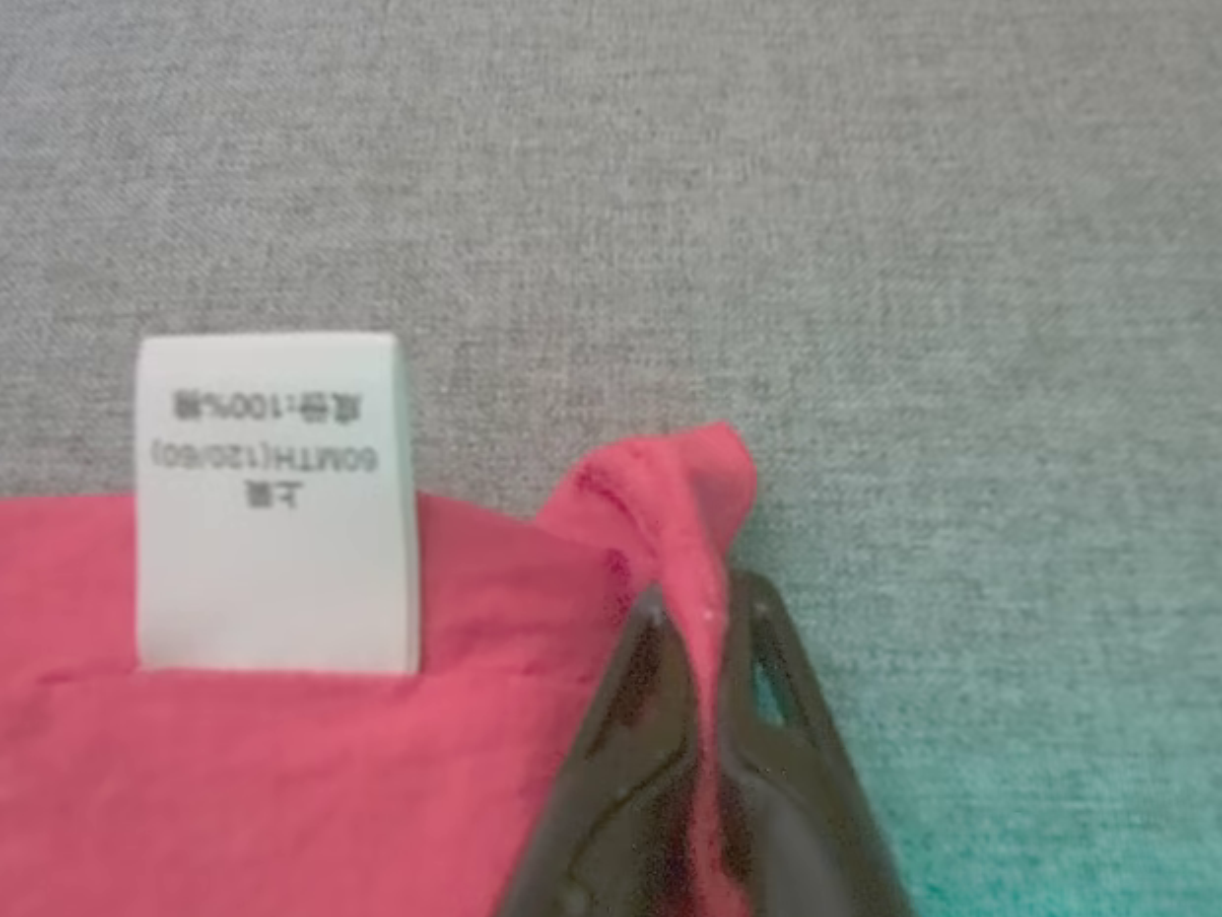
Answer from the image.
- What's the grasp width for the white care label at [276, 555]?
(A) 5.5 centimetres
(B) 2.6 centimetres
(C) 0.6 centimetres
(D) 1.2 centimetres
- B
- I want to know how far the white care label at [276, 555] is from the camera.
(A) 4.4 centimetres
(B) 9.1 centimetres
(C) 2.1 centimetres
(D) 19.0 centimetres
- B
